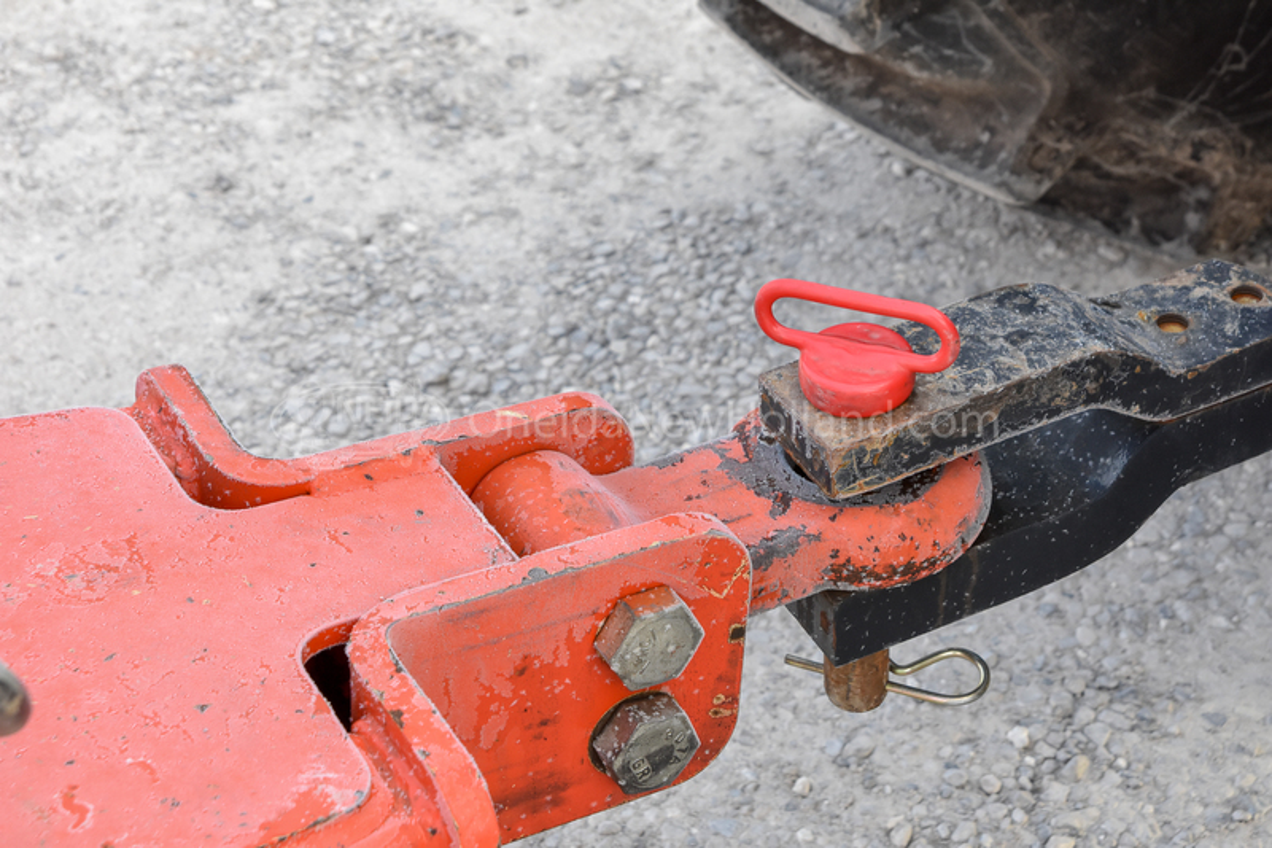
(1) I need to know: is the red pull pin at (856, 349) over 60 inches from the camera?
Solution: nope
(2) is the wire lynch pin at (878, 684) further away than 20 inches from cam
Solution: yep
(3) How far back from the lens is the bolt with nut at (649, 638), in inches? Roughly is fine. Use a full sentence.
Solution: The bolt with nut at (649, 638) is at a depth of 34 inches.
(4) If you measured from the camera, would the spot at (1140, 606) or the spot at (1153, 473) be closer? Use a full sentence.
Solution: Looking at the spot at (1140, 606) and the spot at (1153, 473), the camera sits closer to the spot at (1153, 473).
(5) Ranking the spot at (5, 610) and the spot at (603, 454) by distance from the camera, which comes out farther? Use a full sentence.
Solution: Out of the spot at (5, 610) and the spot at (603, 454), the one further from the camera is the spot at (603, 454).
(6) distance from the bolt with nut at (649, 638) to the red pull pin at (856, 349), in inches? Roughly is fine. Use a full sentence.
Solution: The bolt with nut at (649, 638) and the red pull pin at (856, 349) are 8 inches apart.
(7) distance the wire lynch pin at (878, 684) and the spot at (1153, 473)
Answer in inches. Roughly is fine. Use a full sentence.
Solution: Going straight from the wire lynch pin at (878, 684) to the spot at (1153, 473) covers 8 inches.
